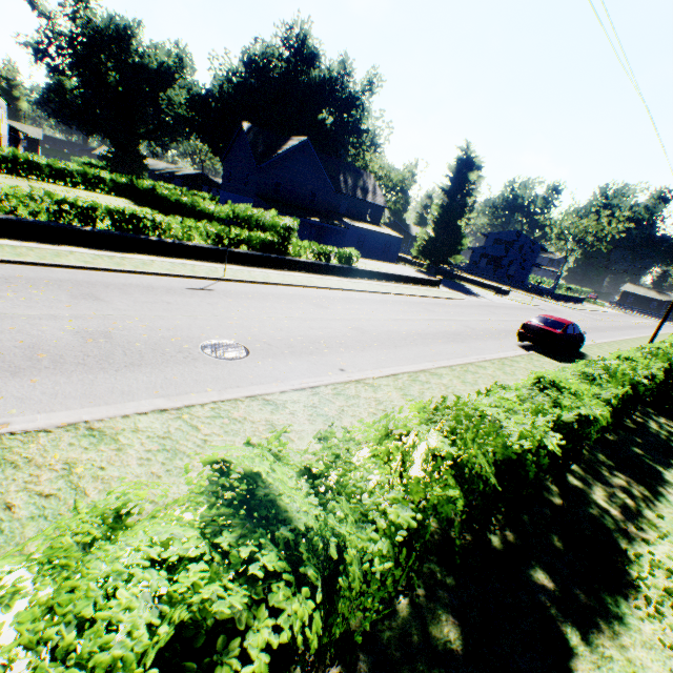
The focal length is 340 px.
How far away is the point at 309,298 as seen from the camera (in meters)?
15.2

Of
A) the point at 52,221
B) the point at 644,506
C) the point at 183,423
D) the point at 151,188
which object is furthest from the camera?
the point at 151,188

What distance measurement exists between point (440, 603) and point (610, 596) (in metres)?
2.43

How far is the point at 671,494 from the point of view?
6.86 m

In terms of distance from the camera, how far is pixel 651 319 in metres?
72.3

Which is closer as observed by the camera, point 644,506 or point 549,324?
point 644,506

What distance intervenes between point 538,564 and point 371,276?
21.6 m

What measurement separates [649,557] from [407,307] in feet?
47.6

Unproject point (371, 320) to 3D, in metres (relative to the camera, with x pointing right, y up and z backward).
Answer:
(1.48, 0.69, -14.17)

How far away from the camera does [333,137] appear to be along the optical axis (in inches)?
1863

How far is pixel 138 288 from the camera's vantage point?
425 inches

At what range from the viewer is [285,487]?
2.15m

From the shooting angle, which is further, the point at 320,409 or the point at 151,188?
the point at 151,188

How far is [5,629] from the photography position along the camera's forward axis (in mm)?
2541

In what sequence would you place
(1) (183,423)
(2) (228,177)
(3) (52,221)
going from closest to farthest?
(1) (183,423) < (3) (52,221) < (2) (228,177)

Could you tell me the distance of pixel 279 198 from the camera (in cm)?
3897

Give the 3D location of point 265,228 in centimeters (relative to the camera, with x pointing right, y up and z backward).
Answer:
(-451, 685, -2139)

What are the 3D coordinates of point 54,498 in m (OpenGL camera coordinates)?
(-2.99, -1.72, -3.57)

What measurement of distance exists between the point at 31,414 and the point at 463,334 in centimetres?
1505

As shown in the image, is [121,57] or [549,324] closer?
[549,324]

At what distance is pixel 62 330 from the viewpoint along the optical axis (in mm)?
7121

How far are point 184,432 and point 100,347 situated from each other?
3393 millimetres

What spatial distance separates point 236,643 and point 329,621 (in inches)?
53.5
